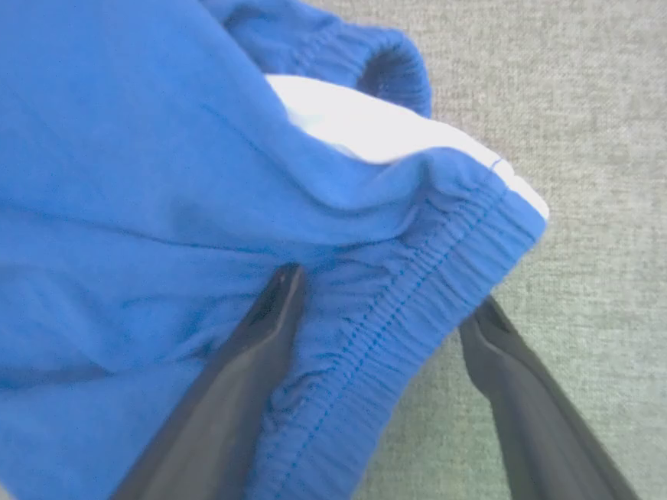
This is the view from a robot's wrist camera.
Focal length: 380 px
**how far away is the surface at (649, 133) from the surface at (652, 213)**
0.8 in

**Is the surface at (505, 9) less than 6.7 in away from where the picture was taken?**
Yes

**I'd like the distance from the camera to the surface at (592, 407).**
3.5 in

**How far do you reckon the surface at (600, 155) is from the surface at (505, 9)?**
1.8 in

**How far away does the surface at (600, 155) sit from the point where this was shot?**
3.5 in

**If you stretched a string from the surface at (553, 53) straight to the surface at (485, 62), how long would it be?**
0.7 in

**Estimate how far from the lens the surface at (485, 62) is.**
3.7 in

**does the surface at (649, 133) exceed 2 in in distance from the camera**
Yes

